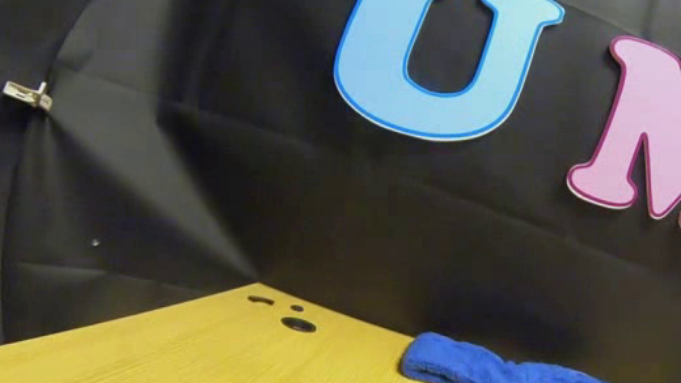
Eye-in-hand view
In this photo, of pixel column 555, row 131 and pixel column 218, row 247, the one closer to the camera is pixel column 555, row 131.
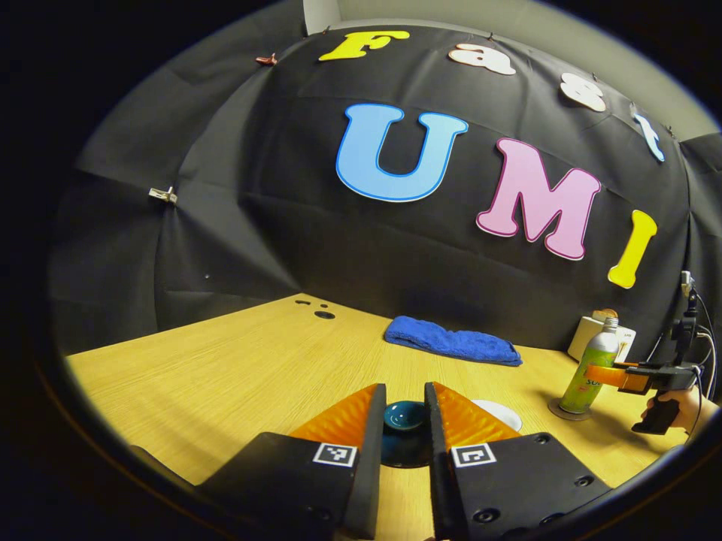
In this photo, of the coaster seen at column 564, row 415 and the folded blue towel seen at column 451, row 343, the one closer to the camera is the coaster.
